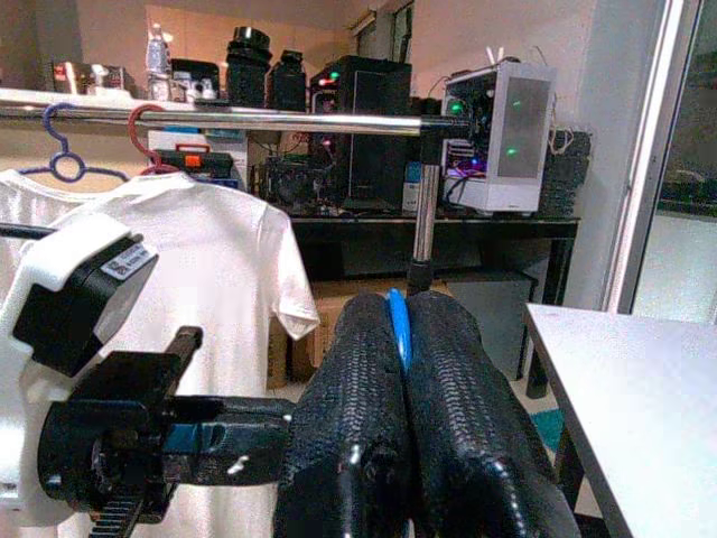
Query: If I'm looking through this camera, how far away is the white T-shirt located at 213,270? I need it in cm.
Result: 70.0 cm
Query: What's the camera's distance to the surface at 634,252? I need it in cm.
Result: 153.0 cm
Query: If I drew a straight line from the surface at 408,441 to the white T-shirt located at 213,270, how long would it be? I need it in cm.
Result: 67.9 cm
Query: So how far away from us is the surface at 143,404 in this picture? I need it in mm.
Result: 161 mm
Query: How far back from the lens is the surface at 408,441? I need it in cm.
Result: 6.2 cm
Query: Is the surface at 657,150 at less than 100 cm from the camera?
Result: no
